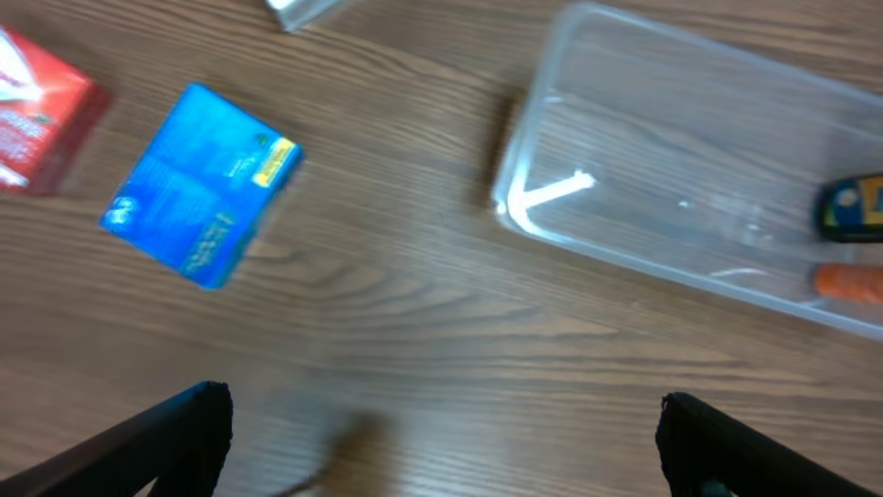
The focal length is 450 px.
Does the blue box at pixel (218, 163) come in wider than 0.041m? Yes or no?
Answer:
Yes
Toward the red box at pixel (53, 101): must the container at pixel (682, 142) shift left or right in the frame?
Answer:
left
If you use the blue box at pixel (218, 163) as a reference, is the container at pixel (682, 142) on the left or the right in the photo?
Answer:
right
